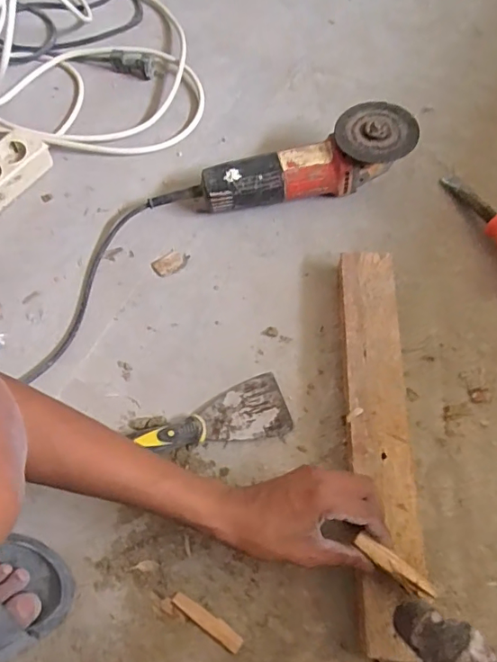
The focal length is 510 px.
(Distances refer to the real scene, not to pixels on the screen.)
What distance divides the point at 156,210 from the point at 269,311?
0.207 metres

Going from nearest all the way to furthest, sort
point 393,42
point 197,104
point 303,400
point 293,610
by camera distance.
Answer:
1. point 293,610
2. point 303,400
3. point 197,104
4. point 393,42

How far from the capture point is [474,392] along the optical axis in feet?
1.822

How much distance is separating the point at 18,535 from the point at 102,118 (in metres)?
0.579

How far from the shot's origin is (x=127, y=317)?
2.013 feet

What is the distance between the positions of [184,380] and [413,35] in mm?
692

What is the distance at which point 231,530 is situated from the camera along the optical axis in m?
0.401

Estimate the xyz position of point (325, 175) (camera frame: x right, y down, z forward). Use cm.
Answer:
(9.6, -19.3, 63.1)

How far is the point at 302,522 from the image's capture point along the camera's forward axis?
0.397m

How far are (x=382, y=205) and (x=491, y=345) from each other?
0.752ft

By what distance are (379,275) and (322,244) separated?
4.02 inches

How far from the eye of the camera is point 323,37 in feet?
2.683

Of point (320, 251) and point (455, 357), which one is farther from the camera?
point (320, 251)

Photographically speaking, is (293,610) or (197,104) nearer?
(293,610)

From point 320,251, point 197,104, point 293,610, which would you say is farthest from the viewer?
point 197,104

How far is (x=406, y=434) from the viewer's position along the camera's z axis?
497 mm

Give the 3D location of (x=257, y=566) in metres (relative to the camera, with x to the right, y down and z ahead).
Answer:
(0.009, 0.226, 0.487)

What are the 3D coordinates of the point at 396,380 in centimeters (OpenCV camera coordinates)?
(15.2, 5.1, 52.0)

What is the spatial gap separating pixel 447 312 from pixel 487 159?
25.6 cm

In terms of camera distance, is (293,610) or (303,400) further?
(303,400)

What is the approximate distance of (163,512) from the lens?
1.308 ft

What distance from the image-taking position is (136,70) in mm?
788

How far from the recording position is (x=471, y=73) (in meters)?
0.786
